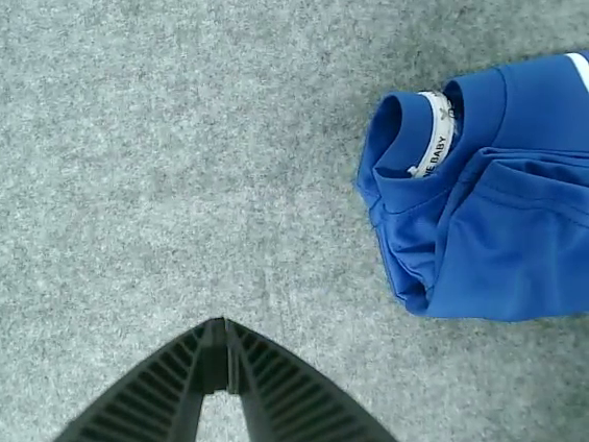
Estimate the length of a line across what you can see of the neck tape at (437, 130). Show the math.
True size ≈ 3.9 cm
Edges: (429, 173), (439, 92)
Size in pixels = √((439 − 429)² + (173 − 92)²) = 82 px
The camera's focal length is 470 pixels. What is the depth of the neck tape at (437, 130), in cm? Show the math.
Distance from the camera = focal length × true size / size in pixels = 470 × 3.9 / 82 = 22.4 cm
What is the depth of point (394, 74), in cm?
24.4
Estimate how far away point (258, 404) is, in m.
0.098
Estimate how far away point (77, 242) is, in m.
0.280
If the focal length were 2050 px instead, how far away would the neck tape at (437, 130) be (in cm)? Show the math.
Distance from the camera = focal length × true size / size in pixels = 2050 × 3.9 / 82 = 97.5 cm
